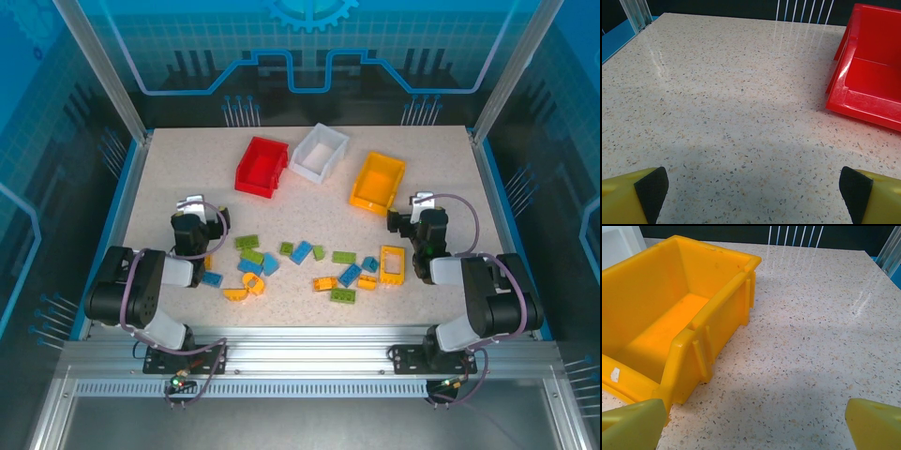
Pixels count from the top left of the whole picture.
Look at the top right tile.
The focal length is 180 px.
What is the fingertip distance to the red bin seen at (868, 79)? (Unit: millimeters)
260 mm.
